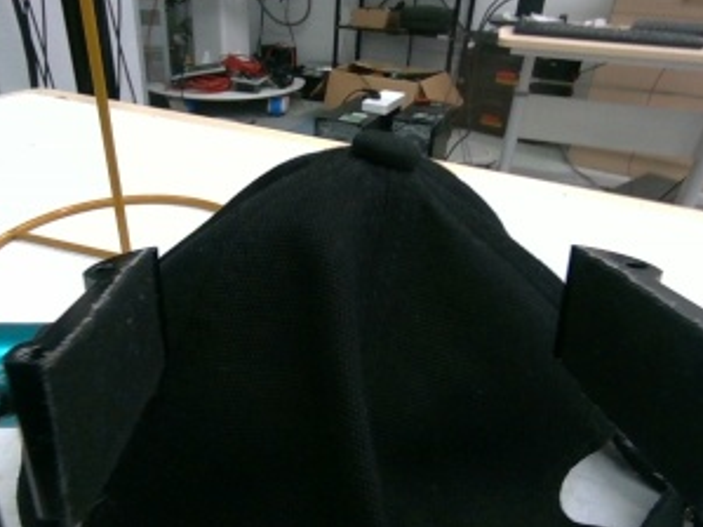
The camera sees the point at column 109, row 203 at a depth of 12.9 inches.
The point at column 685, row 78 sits 84.6 inches from the camera.
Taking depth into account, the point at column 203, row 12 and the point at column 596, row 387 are 125.0 inches apart.
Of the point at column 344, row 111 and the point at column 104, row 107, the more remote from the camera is the point at column 344, row 111.
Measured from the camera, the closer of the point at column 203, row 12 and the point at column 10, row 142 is the point at column 10, row 142.
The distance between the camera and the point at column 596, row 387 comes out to 3.7 inches.
